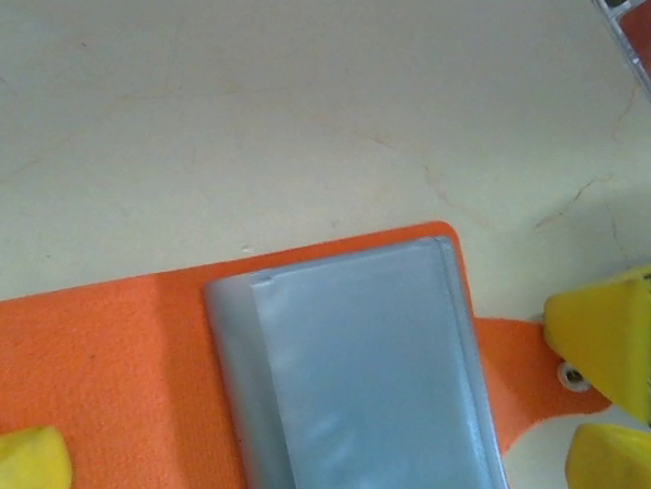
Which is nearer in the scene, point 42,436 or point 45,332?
point 42,436

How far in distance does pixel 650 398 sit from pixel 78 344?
0.435 feet

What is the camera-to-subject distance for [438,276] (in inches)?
5.02

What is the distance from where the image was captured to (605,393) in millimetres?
126

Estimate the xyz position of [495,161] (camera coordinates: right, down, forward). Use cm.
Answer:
(5.5, -2.7, 16.6)

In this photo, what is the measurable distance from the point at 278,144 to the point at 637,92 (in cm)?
15.0

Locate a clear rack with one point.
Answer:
(644,74)

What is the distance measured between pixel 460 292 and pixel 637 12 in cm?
14.0

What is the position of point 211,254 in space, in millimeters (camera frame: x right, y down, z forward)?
(-29, 3, 126)

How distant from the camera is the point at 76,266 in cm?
11.3

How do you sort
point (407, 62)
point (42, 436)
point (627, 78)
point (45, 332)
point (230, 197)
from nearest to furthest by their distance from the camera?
1. point (42, 436)
2. point (45, 332)
3. point (230, 197)
4. point (407, 62)
5. point (627, 78)

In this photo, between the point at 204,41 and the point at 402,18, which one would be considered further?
the point at 402,18

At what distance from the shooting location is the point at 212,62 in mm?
134

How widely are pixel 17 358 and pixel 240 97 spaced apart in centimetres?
8.4

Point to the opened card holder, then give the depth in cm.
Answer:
(92,356), 11.0 cm

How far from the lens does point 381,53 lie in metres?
0.155

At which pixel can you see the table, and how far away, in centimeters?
(218, 114), 13.2 centimeters

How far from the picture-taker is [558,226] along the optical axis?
0.565 feet

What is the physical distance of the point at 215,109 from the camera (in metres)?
0.132

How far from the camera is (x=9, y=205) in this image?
0.361 feet
